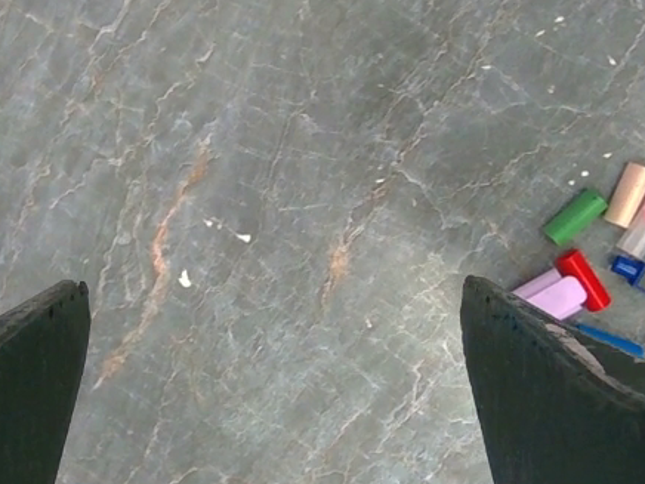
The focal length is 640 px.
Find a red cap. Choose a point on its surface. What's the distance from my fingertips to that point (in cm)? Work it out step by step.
Where the fingertips would meet: at (272, 292), depth ≈ 14.9 cm
Red cap: at (573, 265), depth ≈ 31.3 cm
Forward = object depth - fingertip depth = 31.3 - 14.9 = 16.4 cm
Right of the fingertips ≈ 14.6 cm
Down from the fingertips ≈ 0.8 cm
Straight-line distance = √(forward² + right² + down²) = √(16.4² + 14.6² + 0.8²) = 22.0 cm
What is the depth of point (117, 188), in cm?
39.8
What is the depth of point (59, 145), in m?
0.408
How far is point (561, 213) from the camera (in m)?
0.318
